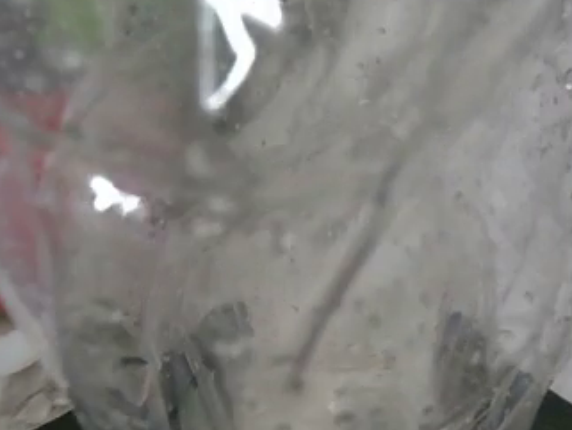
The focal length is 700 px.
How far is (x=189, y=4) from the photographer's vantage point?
0.390 m

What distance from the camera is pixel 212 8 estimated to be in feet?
1.271

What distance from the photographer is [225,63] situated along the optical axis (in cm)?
37.9

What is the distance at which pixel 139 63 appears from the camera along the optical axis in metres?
0.387

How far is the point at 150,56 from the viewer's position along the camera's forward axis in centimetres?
38.7
